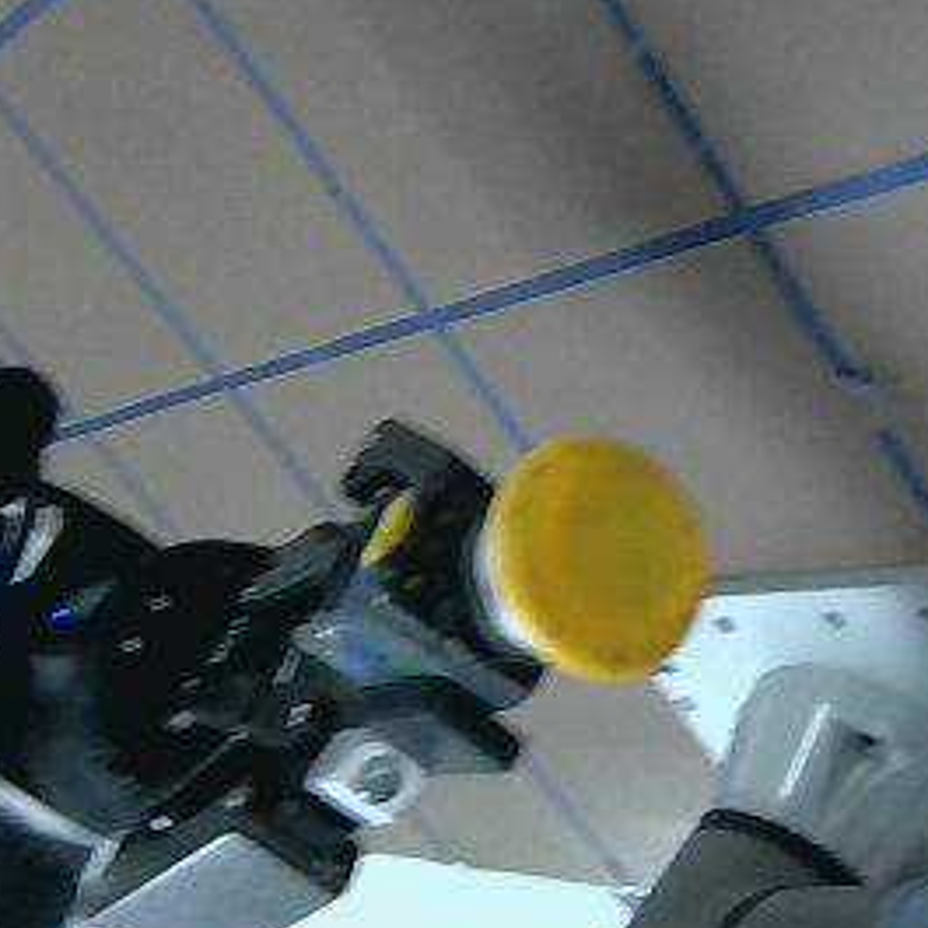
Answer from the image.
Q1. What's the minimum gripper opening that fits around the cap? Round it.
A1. Roughly 5 cm

